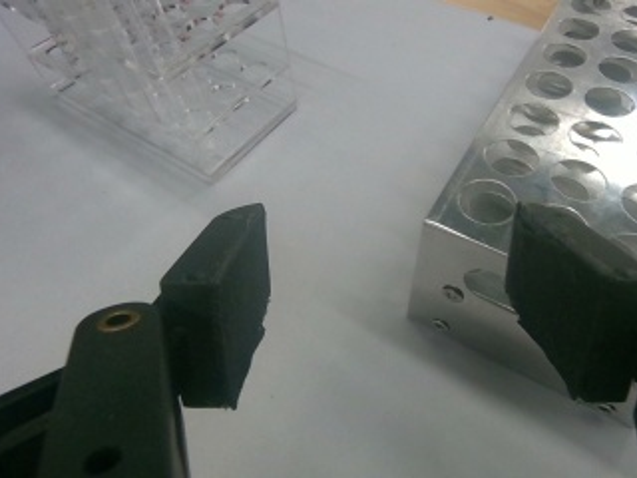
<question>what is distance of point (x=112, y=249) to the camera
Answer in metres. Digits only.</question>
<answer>0.24</answer>
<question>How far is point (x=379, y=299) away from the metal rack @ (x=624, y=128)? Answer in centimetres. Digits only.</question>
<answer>12</answer>
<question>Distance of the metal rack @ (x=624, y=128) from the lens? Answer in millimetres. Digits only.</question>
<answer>151</answer>
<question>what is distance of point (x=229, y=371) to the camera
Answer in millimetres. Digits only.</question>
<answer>77</answer>
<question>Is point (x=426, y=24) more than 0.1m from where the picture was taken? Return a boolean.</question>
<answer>true</answer>
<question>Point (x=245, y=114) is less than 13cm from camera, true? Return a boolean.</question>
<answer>false</answer>
